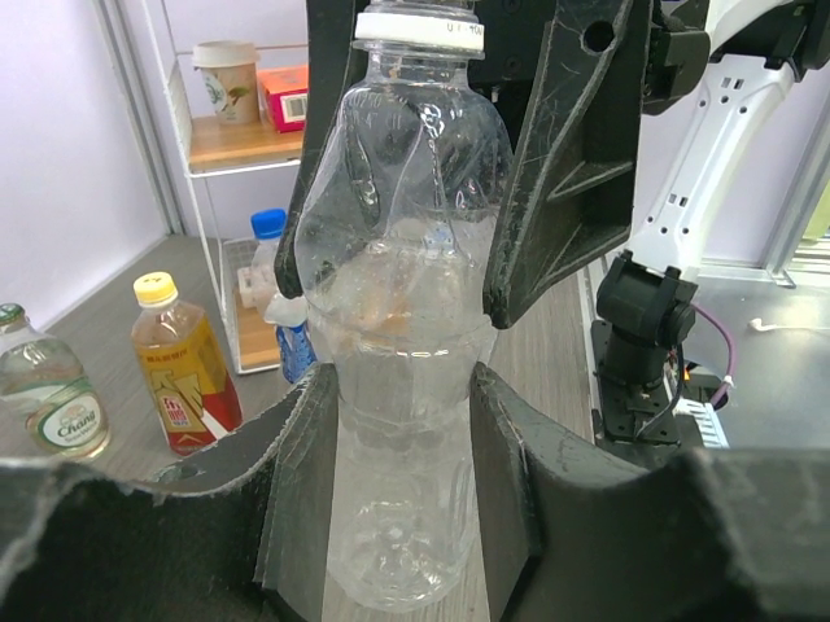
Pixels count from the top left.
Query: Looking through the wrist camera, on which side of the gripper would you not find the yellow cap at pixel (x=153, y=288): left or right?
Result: right
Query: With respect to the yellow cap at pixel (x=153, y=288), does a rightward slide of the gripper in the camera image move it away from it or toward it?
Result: away from it
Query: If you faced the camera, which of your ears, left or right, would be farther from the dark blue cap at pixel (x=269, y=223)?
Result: left
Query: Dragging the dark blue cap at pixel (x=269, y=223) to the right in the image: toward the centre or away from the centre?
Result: toward the centre
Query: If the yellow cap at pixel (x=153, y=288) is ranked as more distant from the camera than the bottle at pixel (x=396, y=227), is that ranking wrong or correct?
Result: correct
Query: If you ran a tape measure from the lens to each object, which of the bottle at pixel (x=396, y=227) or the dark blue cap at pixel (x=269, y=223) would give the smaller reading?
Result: the bottle
